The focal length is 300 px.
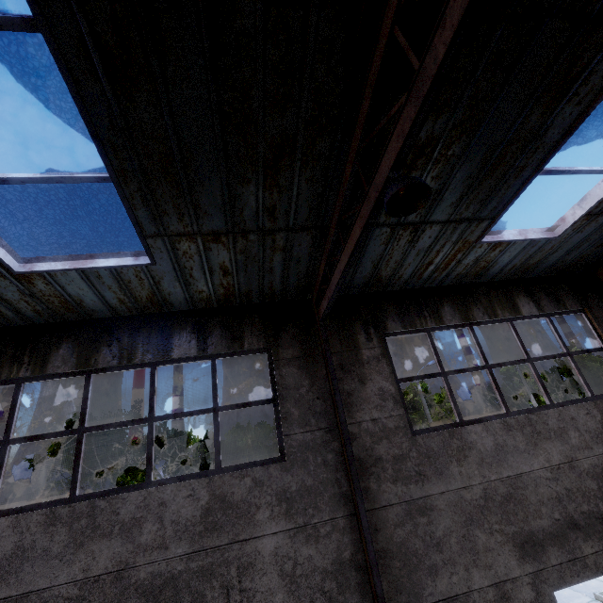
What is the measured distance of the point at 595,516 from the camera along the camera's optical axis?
5480mm

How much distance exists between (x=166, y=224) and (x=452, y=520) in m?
6.69

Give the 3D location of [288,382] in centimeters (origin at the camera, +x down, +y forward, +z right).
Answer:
(158, 584, -25)

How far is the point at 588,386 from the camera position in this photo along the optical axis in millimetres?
6719

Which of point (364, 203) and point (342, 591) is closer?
point (364, 203)

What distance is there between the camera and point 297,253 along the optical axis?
5.39 meters

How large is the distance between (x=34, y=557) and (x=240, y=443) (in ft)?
59.9

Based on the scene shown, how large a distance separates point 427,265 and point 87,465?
963 inches

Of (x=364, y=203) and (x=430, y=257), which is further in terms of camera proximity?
(x=430, y=257)

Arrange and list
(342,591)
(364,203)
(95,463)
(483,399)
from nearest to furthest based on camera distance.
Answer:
1. (364,203)
2. (342,591)
3. (95,463)
4. (483,399)

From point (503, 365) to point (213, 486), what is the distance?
6.38m

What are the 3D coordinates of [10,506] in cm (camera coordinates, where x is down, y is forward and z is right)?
(4741, 6975, -6724)

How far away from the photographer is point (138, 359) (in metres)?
5.67

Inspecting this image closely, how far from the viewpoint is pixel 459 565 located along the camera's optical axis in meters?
4.89

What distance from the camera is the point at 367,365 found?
6.21 meters

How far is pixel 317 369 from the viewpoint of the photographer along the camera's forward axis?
6.03 meters

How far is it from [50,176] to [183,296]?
9.04ft

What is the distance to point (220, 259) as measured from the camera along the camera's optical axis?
16.9 ft

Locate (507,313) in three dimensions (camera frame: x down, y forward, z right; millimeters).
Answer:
(283, 7250, 4950)

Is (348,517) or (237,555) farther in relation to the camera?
(348,517)

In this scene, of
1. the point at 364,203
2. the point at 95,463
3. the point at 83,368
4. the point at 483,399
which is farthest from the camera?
the point at 483,399

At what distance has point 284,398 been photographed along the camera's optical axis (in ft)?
18.7

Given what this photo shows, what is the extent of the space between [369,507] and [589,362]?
52.5m
